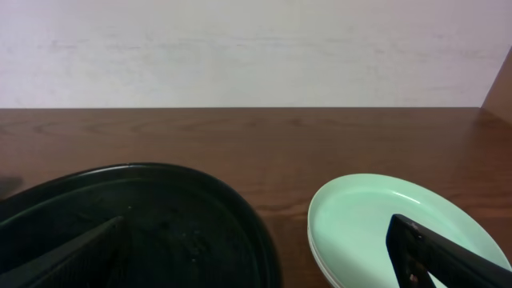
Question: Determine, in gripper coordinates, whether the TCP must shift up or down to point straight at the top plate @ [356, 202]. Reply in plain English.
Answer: It's down.

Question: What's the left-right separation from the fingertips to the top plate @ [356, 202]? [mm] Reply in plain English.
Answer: I'd say 121 mm to the right.

